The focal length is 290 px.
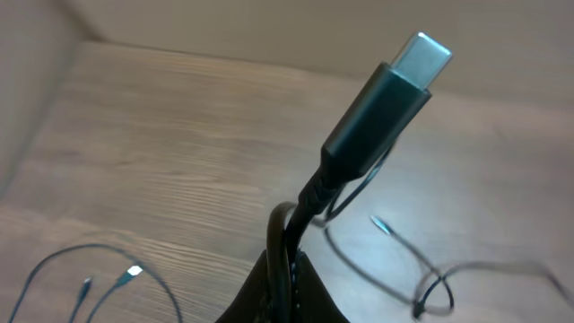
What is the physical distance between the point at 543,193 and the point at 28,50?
0.958 m

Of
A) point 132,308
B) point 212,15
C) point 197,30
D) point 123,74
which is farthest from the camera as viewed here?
point 123,74

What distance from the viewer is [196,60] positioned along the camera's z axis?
604 millimetres

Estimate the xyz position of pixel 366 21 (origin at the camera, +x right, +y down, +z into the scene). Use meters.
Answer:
(0.123, -0.219, 0.454)

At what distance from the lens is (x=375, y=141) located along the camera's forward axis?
0.071m

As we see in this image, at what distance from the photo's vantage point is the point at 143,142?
55.1 centimetres

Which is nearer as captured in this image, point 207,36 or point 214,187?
point 214,187

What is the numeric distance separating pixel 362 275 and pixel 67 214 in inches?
20.42

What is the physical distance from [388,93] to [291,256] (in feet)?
0.172

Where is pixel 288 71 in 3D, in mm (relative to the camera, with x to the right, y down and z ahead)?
(1, -181, 582)

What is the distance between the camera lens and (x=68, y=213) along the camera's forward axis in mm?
514

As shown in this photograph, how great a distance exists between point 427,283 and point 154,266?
0.434m

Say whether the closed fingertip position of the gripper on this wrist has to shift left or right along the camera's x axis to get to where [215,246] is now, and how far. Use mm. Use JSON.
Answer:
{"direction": "left", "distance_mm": 118}

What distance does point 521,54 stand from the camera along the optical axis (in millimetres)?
449

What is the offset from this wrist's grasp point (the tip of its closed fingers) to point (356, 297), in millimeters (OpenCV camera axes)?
(106, 173, 347)

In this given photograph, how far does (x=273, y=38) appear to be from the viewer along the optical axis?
527 millimetres

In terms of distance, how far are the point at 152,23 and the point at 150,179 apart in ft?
0.984

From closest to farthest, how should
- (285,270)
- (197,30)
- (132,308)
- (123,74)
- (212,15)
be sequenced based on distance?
(285,270)
(132,308)
(212,15)
(197,30)
(123,74)

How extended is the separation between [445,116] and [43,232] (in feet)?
2.451

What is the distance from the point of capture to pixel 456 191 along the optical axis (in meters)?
0.485

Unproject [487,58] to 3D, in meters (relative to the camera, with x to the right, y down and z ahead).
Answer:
(0.325, -0.168, 0.469)

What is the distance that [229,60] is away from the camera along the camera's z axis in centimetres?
59.9

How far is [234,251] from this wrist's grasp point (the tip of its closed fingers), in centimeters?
40.6

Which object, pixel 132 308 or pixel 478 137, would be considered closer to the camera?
pixel 132 308

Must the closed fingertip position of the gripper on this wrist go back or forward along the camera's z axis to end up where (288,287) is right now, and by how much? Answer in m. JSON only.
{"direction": "back", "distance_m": 0.021}

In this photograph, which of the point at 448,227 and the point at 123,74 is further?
the point at 123,74

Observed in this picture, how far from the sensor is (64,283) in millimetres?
476
